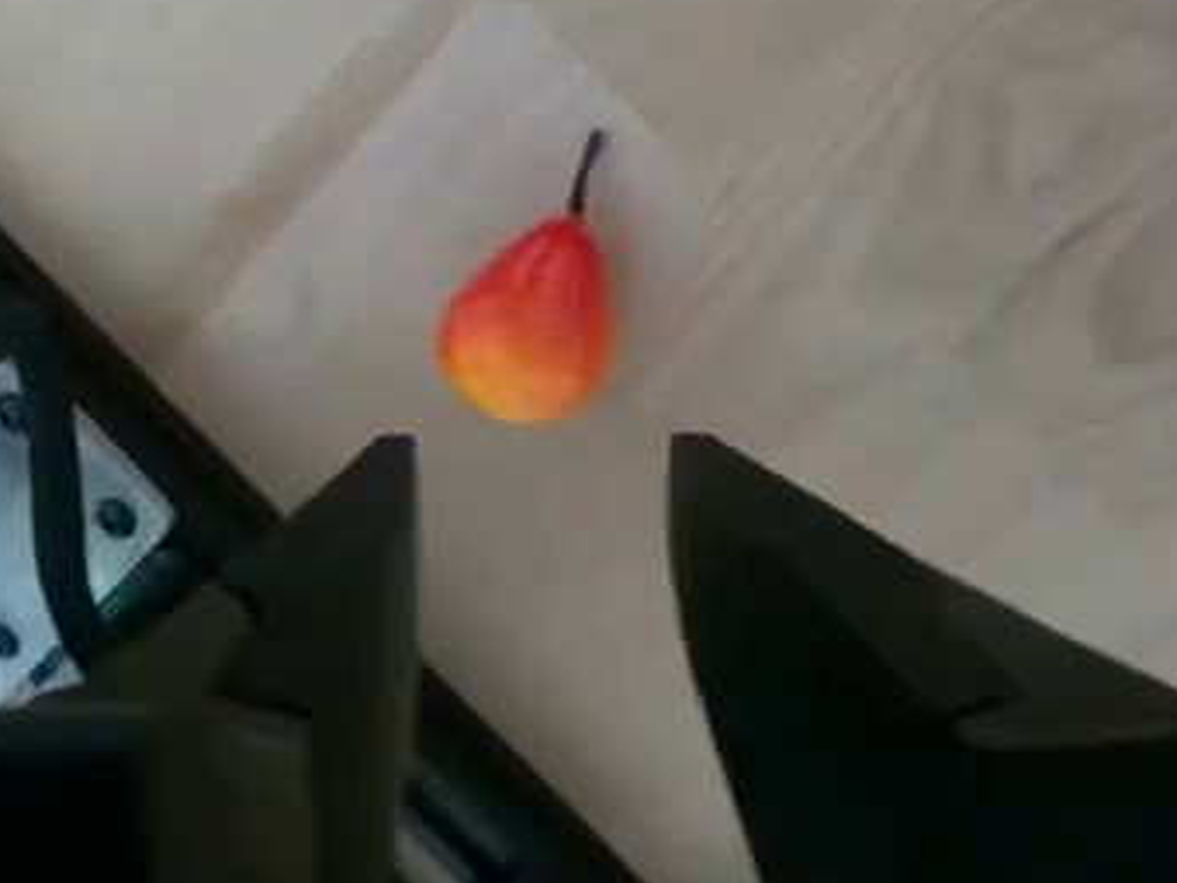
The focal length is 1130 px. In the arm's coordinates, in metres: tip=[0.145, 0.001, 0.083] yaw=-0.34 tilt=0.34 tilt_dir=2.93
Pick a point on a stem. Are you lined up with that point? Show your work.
Stem: at (597, 143)
Going straight down, the gripper lands at: (672, 200)
Error right in the image ≈ -0.012 m
Error up in the image ≈ 0.008 m
Image right, in the arm's axes = (cos(yaw), sin(yaw)) = (cos(-0.34), sin(-0.34)) = (0.943, -0.333)
Image up, in the arm's axes = (-sin(yaw), cos(yaw)) = (0.333, 0.943)
Move = error right × image right + error up × image up = -0.012 × (0.943, -0.333) + 0.008 × (0.333, 0.943) = (-0.009, 0.012) m
Goal = tip + move = (0.145, 0.001) + (-0.009, 0.012) = (0.136, 0.013) m
Distance to move = √((-0.009)² + 0.012²) = 0.015 m
Lined up (within 0.02 m)? 0.015 < 0.02, so yes
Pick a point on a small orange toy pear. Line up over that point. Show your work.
Small orange toy pear: at (527, 330)
Going straight down, the gripper lands at: (672, 200)
Error right in the image ≈ -0.019 m
Error up in the image ≈ -0.018 m
Image right, in the arm's axes = (cos(yaw), sin(yaw)) = (cos(-0.34), sin(-0.34)) = (0.943, -0.333)
Image up, in the arm's axes = (-sin(yaw), cos(yaw)) = (0.333, 0.943)
Move = error right × image right + error up × image up = -0.019 × (0.943, -0.333) + (-0.018) × (0.333, 0.943) = (-0.024, -0.011) m
Goal = tip + move = (0.145, 0.001) + (-0.024, -0.011) = (0.121, -0.010) m
Distance to move = √((-0.024)² + (-0.011)²) = 0.026 m
Lined up to begin with (within 0.02 m)? 0.026 ≥ 0.02, so no
